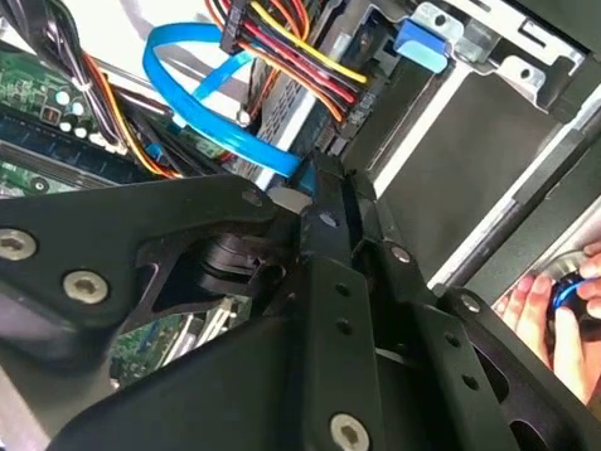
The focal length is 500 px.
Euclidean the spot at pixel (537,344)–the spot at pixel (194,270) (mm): 395
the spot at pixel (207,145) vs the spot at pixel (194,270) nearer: spot at pixel (194,270)
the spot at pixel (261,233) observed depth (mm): 109
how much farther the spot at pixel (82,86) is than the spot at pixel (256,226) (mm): 131
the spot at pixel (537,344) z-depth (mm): 422
